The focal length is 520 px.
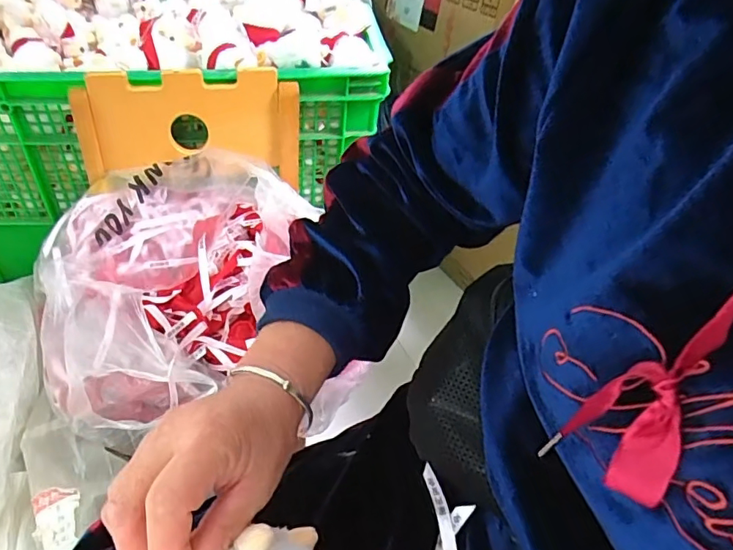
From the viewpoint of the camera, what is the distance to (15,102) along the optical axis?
24.19 inches

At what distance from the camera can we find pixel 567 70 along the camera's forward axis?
0.27m

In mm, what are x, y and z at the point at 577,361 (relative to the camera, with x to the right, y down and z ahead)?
(101, 43, 271)

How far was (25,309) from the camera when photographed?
24.05 inches

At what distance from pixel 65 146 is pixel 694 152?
72.0 centimetres

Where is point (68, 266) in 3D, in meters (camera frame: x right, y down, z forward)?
(-0.377, -0.010, 0.608)

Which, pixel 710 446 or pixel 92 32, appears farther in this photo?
pixel 92 32

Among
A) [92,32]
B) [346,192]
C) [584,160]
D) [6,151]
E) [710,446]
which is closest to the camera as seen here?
[710,446]

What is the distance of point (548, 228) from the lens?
0.31m

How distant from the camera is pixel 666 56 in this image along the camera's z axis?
0.25 metres

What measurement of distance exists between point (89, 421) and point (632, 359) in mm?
545

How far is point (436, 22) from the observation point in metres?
0.97

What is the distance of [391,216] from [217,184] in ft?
1.22

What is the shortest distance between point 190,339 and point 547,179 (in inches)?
17.33

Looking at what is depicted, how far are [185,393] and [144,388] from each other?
48mm

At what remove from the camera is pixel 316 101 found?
0.70m

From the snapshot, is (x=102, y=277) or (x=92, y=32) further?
(x=92, y=32)

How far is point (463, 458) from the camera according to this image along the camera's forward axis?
1.130 ft

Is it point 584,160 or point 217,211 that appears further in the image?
point 217,211

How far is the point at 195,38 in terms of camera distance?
0.74m

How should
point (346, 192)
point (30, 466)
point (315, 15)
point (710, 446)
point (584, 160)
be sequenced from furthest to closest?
point (315, 15)
point (30, 466)
point (346, 192)
point (584, 160)
point (710, 446)

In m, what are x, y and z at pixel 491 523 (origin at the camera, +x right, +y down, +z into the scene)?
(0.079, 0.161, 0.345)

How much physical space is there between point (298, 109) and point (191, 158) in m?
0.15
